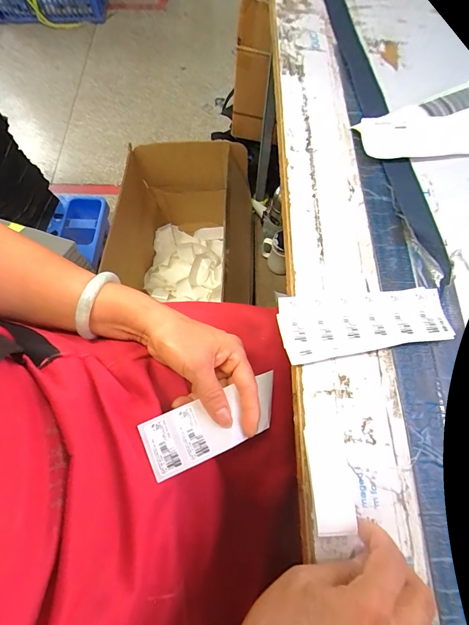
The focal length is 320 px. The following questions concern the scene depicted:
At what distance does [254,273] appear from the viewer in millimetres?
1054

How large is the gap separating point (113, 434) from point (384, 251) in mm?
321

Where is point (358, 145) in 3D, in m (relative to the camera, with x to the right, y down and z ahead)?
(0.160, -0.216, 0.414)

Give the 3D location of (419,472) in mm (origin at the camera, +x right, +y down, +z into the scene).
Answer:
(153, 133, 266)

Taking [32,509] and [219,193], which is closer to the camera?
[32,509]

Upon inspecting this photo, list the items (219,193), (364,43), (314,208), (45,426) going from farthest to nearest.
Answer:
(219,193) → (364,43) → (314,208) → (45,426)

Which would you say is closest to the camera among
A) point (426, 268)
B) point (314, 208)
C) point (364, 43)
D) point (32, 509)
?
point (32, 509)

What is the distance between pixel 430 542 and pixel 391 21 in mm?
746

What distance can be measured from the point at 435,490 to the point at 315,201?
1.000ft

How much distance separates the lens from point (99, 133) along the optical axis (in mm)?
1419

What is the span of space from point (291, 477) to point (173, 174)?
88.4 centimetres

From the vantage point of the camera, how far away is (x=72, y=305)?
30.1 centimetres

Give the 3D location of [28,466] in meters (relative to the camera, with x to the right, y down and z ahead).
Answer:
(-0.126, 0.094, 0.196)

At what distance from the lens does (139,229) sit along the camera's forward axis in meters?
1.12

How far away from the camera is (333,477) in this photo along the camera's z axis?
26.4cm

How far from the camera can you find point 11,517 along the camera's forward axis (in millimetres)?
173

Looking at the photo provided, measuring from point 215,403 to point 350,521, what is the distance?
0.14 metres

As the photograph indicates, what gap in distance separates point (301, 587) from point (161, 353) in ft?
0.63

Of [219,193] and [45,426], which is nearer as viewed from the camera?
[45,426]

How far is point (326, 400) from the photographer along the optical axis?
290mm

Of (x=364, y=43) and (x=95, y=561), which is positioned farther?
(x=364, y=43)

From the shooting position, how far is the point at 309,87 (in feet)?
1.49

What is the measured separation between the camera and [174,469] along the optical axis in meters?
0.26
